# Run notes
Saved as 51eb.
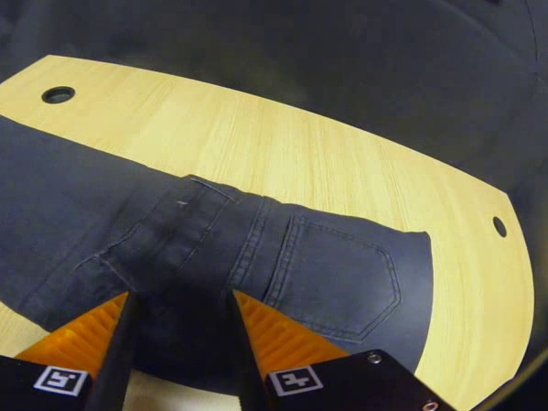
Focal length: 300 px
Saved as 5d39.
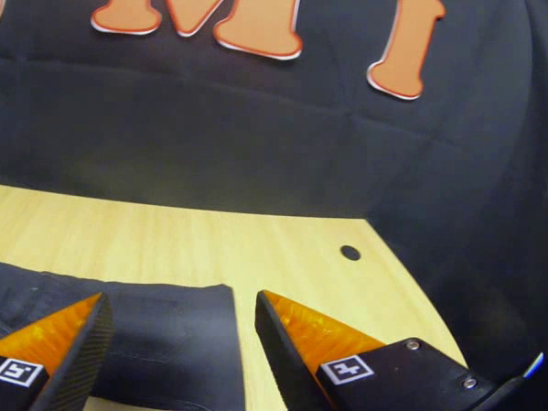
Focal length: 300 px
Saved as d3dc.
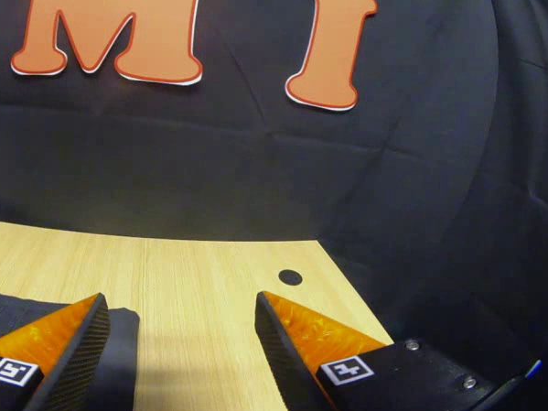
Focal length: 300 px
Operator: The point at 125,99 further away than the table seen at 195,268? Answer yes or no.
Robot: no
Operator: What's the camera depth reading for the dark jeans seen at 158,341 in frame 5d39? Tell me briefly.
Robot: Approximately 30.1 centimeters.
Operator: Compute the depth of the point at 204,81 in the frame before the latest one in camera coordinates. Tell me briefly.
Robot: Depth: 43.4 centimeters.
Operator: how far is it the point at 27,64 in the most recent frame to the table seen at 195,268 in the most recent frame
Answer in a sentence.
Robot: I get 54.6 centimeters.
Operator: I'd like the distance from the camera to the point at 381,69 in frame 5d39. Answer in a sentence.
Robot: That's 49.0 centimeters.
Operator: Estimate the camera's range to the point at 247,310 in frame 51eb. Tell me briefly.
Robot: Depth: 13.5 centimeters.
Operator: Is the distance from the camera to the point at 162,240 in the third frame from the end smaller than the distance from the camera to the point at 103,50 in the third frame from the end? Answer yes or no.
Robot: yes
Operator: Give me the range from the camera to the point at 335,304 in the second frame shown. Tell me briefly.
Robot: Estimated at 50.5 centimeters.
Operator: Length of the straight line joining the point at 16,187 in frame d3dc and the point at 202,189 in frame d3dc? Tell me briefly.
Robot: Around 40.5 centimeters.
